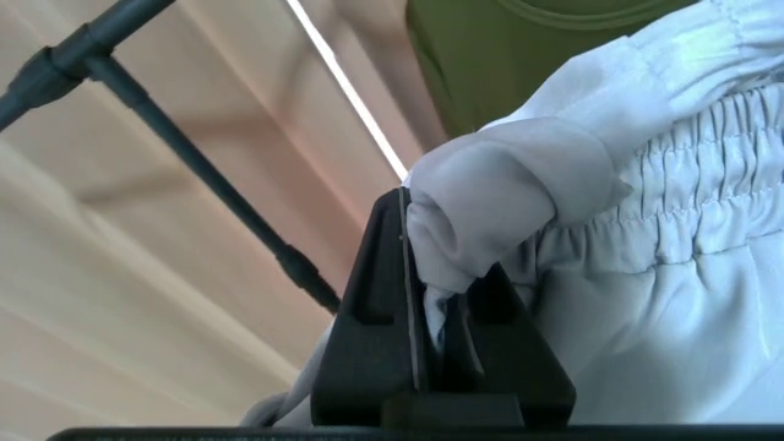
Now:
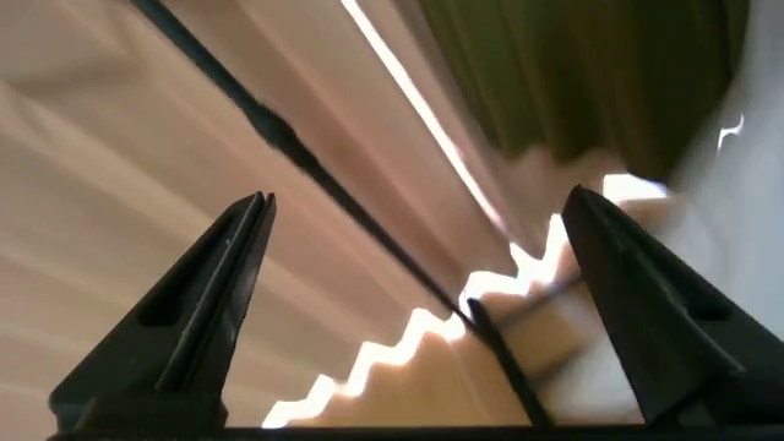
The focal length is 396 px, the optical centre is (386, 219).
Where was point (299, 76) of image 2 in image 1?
[330, 193]
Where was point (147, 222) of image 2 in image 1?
[169, 313]
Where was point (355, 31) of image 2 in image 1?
[385, 167]
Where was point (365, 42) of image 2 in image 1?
[393, 176]
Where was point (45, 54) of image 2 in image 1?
[111, 176]
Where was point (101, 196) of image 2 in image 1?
[132, 289]
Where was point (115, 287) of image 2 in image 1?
[128, 366]
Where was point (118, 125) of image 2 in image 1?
[159, 233]
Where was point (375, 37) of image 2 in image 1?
[403, 174]
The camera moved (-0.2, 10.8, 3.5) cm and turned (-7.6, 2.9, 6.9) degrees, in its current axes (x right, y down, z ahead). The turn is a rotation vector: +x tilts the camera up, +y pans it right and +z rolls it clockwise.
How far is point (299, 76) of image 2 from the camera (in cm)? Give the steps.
In image 1: (330, 193)
Lens distortion: small
With the camera's turn undone = (330, 193) rotated by (7.6, -2.9, -6.9) degrees = (302, 148)
Disparity in y = 148 - 76 = 72 px
Pixels from centre = 148 - 219 = -71 px
Depth = (focal length * move down - pixels from centre * move ahead) / disparity = (396 * 10.8 - (-71) * 3.5) / 72 = (4276.8 - (-248.5)) / 72 = 4525.3 / 72 = 62.9 cm
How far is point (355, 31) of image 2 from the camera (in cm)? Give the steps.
In image 1: (385, 167)
Lens distortion: small
With the camera's turn undone = (385, 167) rotated by (7.6, -2.9, -6.9) degrees = (355, 114)
Disparity in y = 114 - 31 = 83 px
Pixels from centre = 114 - 219 = -105 px
Depth = (focal length * move down - pixels from centre * move ahead) / disparity = (396 * 10.8 - (-105) * 3.5) / 83 = (4276.8 - (-367.5)) / 83 = 4644.3 / 83 = 56.0 cm
